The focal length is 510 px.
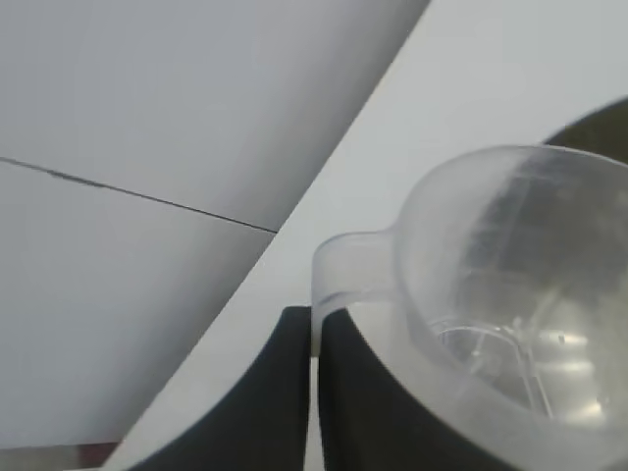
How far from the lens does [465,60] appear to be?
0.392 m

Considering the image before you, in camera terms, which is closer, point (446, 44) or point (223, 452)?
point (223, 452)

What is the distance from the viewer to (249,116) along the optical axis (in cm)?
50.3

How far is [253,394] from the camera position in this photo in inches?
3.20

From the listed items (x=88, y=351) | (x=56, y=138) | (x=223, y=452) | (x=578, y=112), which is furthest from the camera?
(x=88, y=351)

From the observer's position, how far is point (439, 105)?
1.329 ft

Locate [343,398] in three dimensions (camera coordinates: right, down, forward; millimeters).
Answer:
(4, 28, 80)

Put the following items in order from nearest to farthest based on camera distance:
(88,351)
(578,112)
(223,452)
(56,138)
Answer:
(223,452) → (578,112) → (56,138) → (88,351)

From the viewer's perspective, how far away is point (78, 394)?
2.042 feet

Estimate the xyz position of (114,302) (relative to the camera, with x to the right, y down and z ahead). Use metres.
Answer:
(-0.227, 0.088, 0.561)

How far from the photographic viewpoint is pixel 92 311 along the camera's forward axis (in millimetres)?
553

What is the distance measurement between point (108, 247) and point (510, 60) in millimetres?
405

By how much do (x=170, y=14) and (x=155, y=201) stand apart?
18.2cm

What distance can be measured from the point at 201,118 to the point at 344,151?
13.8 centimetres

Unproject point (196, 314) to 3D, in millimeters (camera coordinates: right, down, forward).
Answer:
(-156, 116, 641)

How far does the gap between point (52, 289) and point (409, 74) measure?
40.2cm

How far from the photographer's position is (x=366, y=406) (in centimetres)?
7.7

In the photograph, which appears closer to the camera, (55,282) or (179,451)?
(179,451)

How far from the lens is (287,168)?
1.865 ft

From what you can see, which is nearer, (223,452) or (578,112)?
(223,452)

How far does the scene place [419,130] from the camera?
0.416 metres

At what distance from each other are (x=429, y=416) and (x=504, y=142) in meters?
0.317

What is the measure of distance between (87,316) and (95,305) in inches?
0.65
